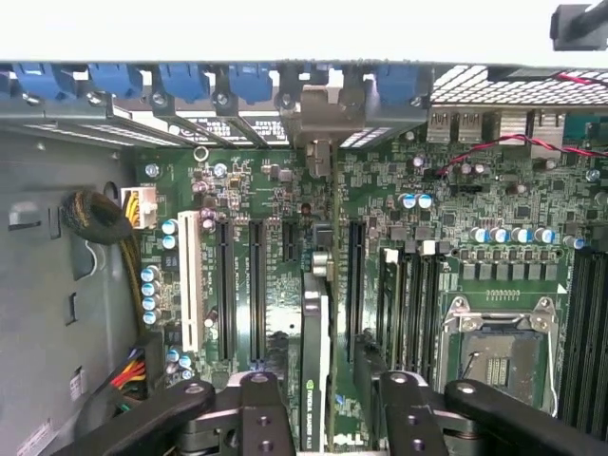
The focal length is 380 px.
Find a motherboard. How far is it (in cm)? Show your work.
Location: (397, 249)
Endpoints: (145, 306), (573, 279)
Size in pixels = √((573 - 145)² + (306 - 279)²) = 429 px
Actual size ≈ 27.0 cm
Distance from the camera = focal length × actual size / size in pixels = 380 × 27.0 / 429 = 23.9 cm
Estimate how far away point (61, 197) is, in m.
0.169
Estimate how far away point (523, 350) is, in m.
0.240
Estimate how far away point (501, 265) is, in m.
0.228
